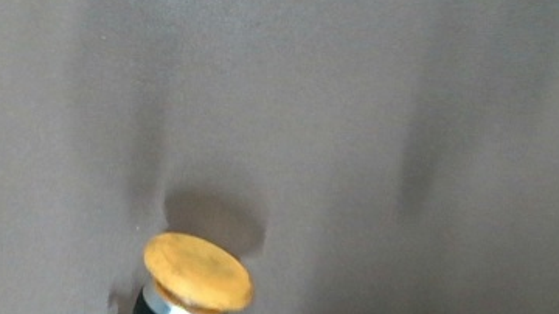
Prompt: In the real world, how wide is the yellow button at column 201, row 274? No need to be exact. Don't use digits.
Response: thirty-five millimetres

